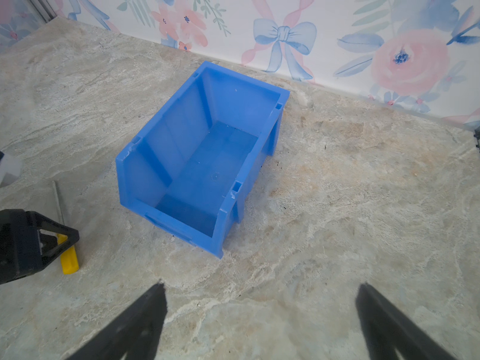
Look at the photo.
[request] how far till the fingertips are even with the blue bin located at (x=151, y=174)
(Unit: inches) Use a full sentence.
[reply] The along-axis distance from the fingertips to the blue bin works out to 8 inches.
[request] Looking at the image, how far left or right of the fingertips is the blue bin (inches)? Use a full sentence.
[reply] The side offset from the fingertips to the blue bin works out to 7 inches left.
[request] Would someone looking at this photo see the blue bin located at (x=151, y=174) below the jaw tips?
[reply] No.
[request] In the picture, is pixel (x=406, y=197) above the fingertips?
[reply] Yes.
